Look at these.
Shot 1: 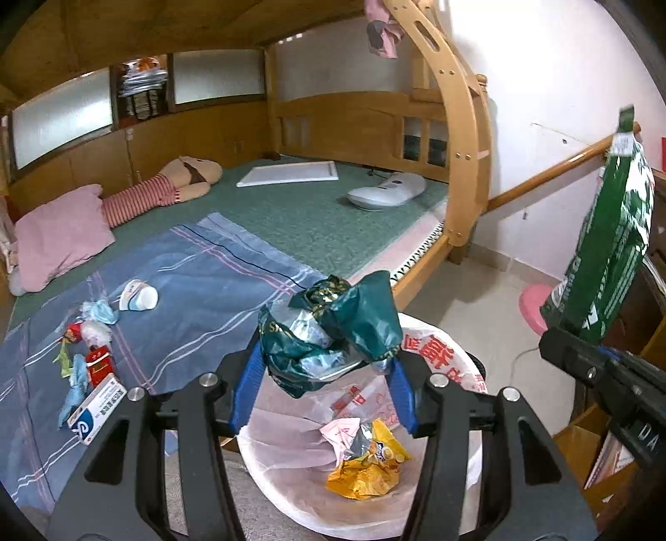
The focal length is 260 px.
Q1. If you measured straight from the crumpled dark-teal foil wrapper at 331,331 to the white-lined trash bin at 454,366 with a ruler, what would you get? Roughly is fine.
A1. About 0.27 m.

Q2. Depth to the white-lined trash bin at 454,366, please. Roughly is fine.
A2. 0.28 m from the camera.

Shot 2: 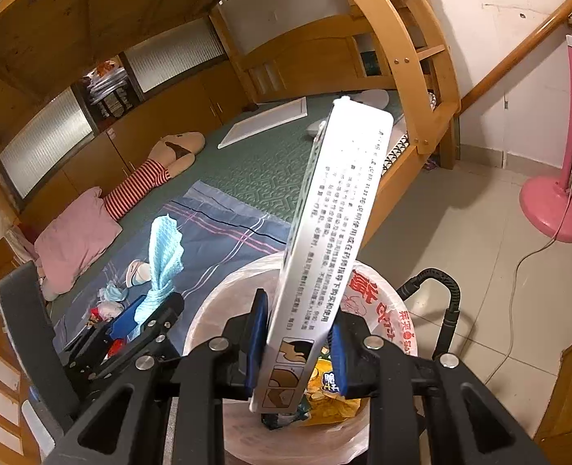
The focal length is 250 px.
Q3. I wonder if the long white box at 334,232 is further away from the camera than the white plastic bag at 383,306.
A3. nope

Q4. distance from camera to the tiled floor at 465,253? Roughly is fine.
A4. Looks like 0.68 m.

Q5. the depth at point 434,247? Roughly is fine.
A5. The depth is 0.75 m.

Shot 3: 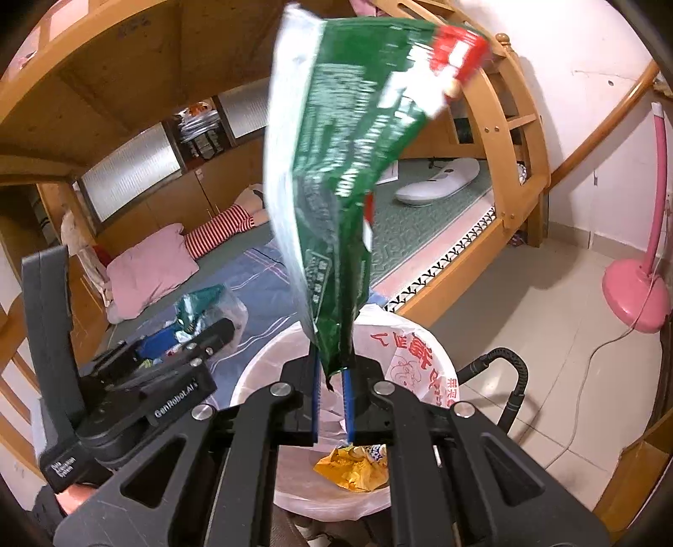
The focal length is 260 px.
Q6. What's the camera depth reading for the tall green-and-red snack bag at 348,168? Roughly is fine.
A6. It's about 0.06 m away.

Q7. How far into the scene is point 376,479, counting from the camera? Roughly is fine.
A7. It's 0.28 m away.

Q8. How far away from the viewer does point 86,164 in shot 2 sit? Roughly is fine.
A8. Estimated at 1.19 m.

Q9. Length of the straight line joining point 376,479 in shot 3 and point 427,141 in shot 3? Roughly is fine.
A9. They're about 1.39 m apart.

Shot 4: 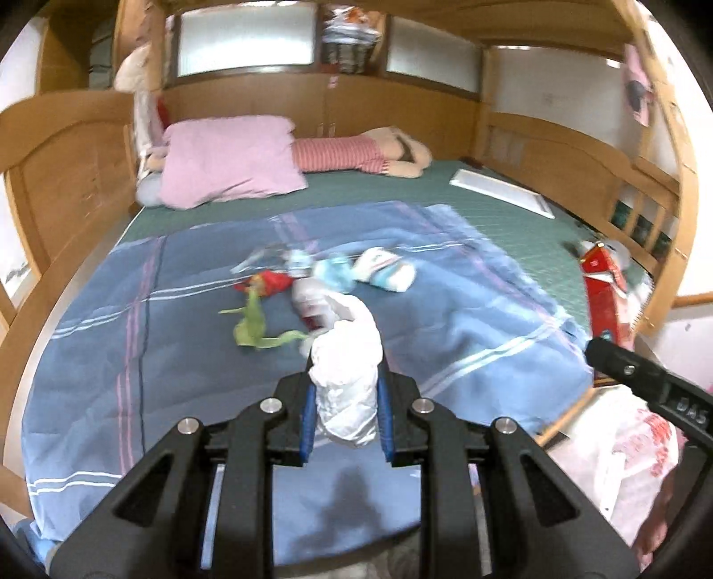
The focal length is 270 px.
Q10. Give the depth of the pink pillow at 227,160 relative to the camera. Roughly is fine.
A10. About 0.76 m from the camera.

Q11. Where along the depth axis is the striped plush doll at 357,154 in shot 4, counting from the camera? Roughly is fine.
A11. The depth is 1.05 m.

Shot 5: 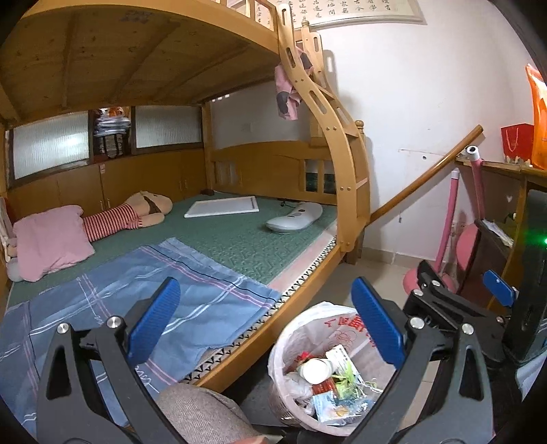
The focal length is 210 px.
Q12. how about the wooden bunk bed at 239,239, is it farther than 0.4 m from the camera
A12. yep

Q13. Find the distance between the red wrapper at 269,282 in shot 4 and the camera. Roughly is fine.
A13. I'd estimate 0.42 m.

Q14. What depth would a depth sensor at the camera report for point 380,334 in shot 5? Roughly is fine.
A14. The camera is 0.08 m from point 380,334 in shot 5.

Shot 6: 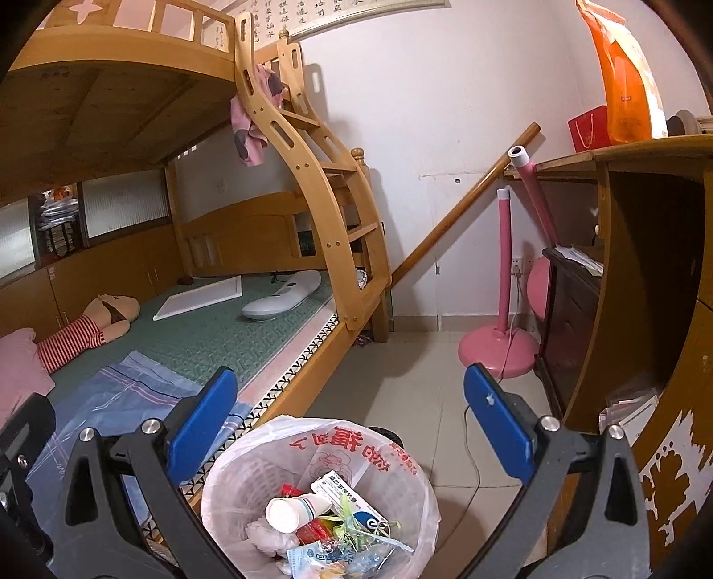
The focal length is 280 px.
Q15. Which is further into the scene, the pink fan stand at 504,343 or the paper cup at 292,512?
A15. The pink fan stand is further away.

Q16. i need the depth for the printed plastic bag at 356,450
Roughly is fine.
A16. The printed plastic bag at 356,450 sits about 0.35 m away.

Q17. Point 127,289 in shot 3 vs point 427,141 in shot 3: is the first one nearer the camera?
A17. yep

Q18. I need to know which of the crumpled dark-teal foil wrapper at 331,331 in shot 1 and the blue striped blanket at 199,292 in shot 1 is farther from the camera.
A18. the blue striped blanket

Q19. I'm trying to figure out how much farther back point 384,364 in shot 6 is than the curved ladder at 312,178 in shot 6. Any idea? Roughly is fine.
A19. My estimate is 0.43 m.

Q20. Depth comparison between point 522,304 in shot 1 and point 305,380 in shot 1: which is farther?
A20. Point 522,304 in shot 1 is deeper.

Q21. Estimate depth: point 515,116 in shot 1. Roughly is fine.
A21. The camera is 0.75 m from point 515,116 in shot 1.

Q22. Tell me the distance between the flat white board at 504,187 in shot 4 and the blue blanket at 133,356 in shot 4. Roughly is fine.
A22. Close to 1.52 m.

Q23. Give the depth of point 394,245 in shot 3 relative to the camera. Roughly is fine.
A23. Roughly 0.65 m from the viewpoint.

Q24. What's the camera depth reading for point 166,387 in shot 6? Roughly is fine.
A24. 0.56 m from the camera.

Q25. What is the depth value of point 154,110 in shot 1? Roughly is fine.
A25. Point 154,110 in shot 1 sits about 1.14 m away.

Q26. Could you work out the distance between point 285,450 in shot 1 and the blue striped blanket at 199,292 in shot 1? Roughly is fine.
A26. Roughly 0.37 m.

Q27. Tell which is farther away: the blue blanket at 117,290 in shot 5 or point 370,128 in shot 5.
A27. Point 370,128 in shot 5, I'd say.

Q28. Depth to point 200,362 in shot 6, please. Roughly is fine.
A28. Roughly 0.68 m.

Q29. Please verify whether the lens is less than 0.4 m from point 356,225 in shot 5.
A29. nope

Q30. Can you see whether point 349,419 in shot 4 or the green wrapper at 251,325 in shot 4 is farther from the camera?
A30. I'd go with the green wrapper at 251,325 in shot 4.

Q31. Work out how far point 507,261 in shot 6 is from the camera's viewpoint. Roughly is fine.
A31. 0.94 m or so.

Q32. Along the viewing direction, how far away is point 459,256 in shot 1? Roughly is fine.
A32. About 1.17 m from the camera.

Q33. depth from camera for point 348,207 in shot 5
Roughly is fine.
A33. 0.84 m, roughly.

